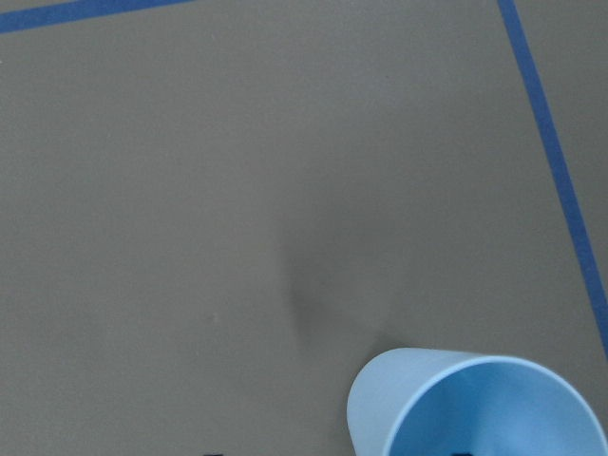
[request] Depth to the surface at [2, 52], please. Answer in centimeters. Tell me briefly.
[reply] Depth: 20.8 centimetres.
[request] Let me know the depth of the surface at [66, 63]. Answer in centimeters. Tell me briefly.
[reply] 21.2 centimetres from the camera.
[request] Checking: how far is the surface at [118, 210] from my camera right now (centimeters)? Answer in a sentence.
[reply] The surface at [118, 210] sits about 20.9 centimetres away.
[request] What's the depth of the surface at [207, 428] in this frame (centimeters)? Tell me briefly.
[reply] About 20.6 centimetres from the camera.
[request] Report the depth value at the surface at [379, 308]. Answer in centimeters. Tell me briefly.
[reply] Maybe 22.2 centimetres.
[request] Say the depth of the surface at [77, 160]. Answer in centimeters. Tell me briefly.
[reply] 20.9 centimetres.
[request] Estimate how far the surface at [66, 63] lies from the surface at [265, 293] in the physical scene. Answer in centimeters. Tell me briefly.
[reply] Best guess: 14.7 centimetres.
